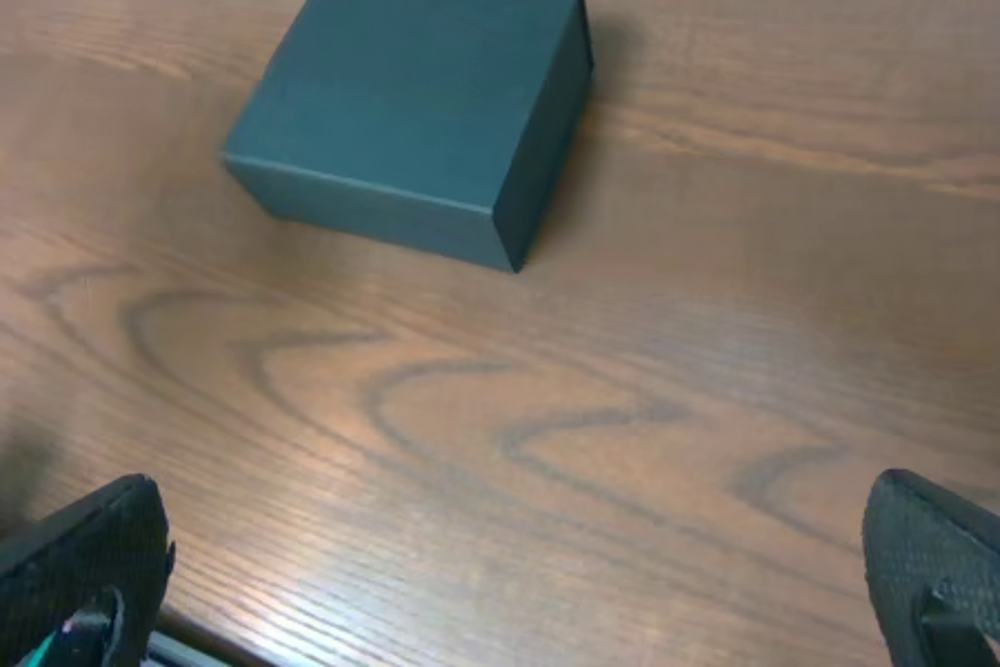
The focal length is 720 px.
**gap between jaw tips and the box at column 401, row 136?
(A) 94 mm (B) 188 mm (C) 380 mm**
(C)

